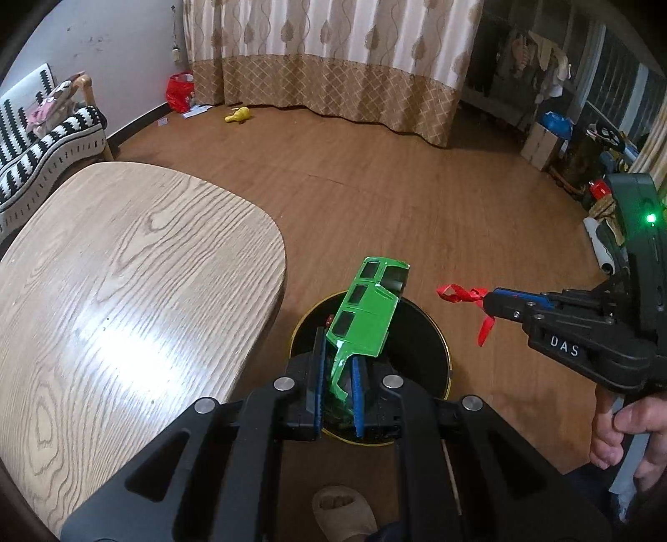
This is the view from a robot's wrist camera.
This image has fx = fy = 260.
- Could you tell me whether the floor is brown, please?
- Yes, the floor is brown.
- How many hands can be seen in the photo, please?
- One hand
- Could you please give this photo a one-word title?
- Gripping
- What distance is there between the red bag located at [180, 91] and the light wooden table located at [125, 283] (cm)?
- Best guess: 215.3 centimeters.
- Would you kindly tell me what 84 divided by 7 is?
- 84 divided by 7 is 12.
